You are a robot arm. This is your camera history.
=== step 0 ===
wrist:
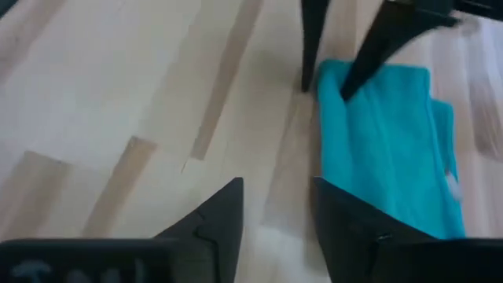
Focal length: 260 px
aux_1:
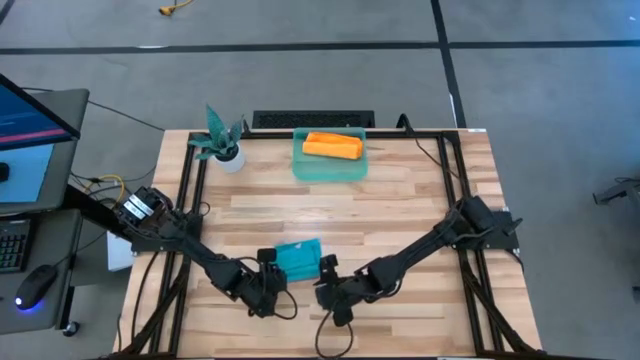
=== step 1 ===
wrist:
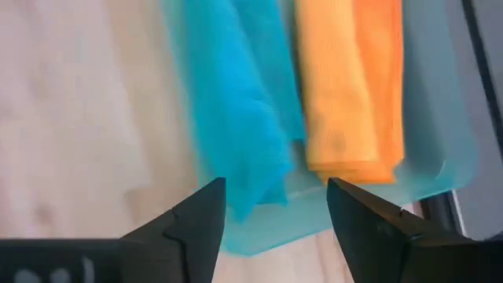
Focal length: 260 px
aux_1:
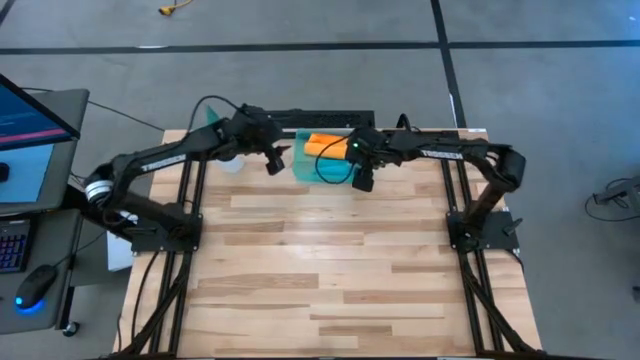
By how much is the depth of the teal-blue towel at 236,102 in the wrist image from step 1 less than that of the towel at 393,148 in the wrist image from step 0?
0.043 m
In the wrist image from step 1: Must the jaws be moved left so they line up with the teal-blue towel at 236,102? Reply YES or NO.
YES
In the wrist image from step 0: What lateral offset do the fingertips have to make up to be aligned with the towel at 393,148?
Right 0.098 m
